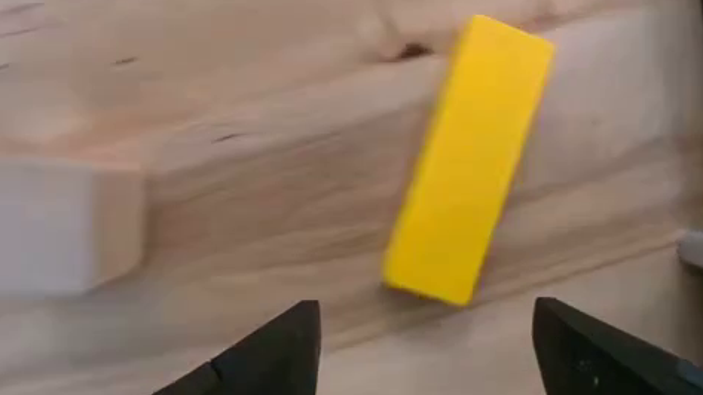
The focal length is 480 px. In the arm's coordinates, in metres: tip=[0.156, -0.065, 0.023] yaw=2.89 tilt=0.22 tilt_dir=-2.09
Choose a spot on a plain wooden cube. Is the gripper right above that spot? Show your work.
Plain wooden cube: pixel (43, 226)
Where the gripper would land: (420, 291)
Offset right in the image ≈ -0.086 m
Offset up in the image ≈ 0.020 m
Image right, in the arm's axes = (cos(yaw), sin(yaw)) = (cos(2.89), sin(2.89)) = (-0.969, 0.249)
Image up, in the arm's axes = (-sin(yaw), cos(yaw)) = (-0.249, -0.969)
Move = offset right × image right + offset up × image up = -0.086 × (-0.969, 0.249) + 0.020 × (-0.249, -0.969) = (0.078, -0.041) m
Target = tip + move = (0.156, -0.065) + (0.078, -0.041) = (0.234, -0.106) m
Length of the move = √(0.078² + (-0.041)²) = 0.088 m
Lined up (within 0.02 m)? 0.088 ≥ 0.02, so no
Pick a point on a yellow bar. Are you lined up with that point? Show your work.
Yellow bar: pixel (470, 158)
Where the gripper would land: (420, 291)
Offset right in the image ≈ 0.014 m
Offset up in the image ≈ 0.036 m
Image right, in the arm's axes = (cos(yaw), sin(yaw)) = (cos(2.89), sin(2.89)) = (-0.969, 0.249)
Image up, in the arm's axes = (-sin(yaw), cos(yaw)) = (-0.249, -0.969)
Move = offset right × image right + offset up × image up = 0.014 × (-0.969, 0.249) + 0.036 × (-0.249, -0.969) = (-0.023, -0.031) m
Target = tip + move = (0.156, -0.065) + (-0.023, -0.031) = (0.133, -0.096) m
Length of the move = √((-0.023)² + (-0.031)²) = 0.039 m
Lined up (within 0.02 m)? 0.039 ≥ 0.02, so no
